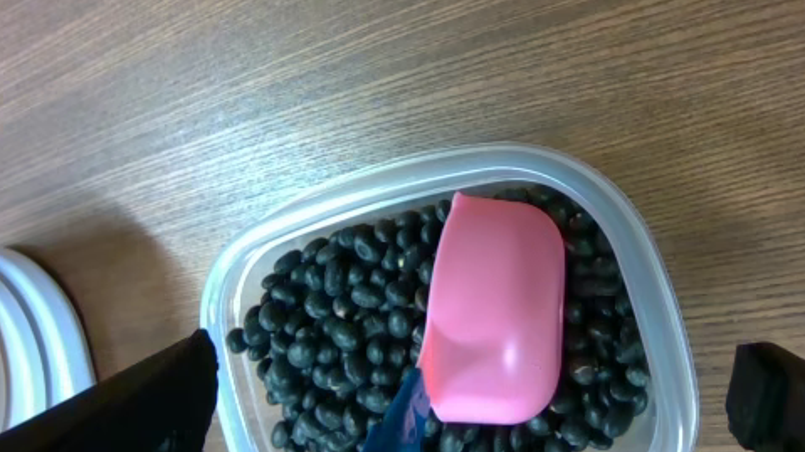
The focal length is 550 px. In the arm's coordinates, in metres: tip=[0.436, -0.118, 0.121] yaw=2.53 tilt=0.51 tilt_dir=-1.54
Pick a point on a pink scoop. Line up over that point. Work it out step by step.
Pink scoop: at (493, 335)
Spot straight below the gripper: (563, 271)
Error right in the picture: about -0.016 m
Error up in the picture: about -0.015 m
Picture right, in the arm's axes = (cos(yaw), sin(yaw)) = (cos(2.53), sin(2.53)) = (-0.819, 0.574)
Picture up, in the arm's axes = (-sin(yaw), cos(yaw)) = (-0.574, -0.819)
Move = error right * picture right + error up * picture up = -0.016 * (-0.819, 0.574) + (-0.015) * (-0.574, -0.819) = (0.022, 0.003) m
New position = tip + move = (0.436, -0.118) + (0.022, 0.003) = (0.458, -0.115) m
Distance to move = sqrt(0.022^2 + 0.003^2) = 0.022 m
Lined up already (within 0.02 m)? 0.022 >= 0.02, so no
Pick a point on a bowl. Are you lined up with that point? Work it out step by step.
Bowl: at (392, 187)
Spot straight below the gripper: (563, 271)
Error right in the picture: about -0.053 m
Error up in the picture: about 0.025 m
Picture right, in the arm's axes = (cos(yaw), sin(yaw)) = (cos(2.53), sin(2.53)) = (-0.819, 0.574)
Picture up, in the arm's axes = (-sin(yaw), cos(yaw)) = (-0.574, -0.819)
Move = error right * picture right + error up * picture up = -0.053 * (-0.819, 0.574) + 0.025 * (-0.574, -0.819) = (0.029, -0.051) m
New position = tip + move = (0.436, -0.118) + (0.029, -0.051) = (0.465, -0.169) m
Distance to move = sqrt(0.029^2 + (-0.051)^2) = 0.059 m
Lined up (within 0.02 m)? 0.059 >= 0.02, so no
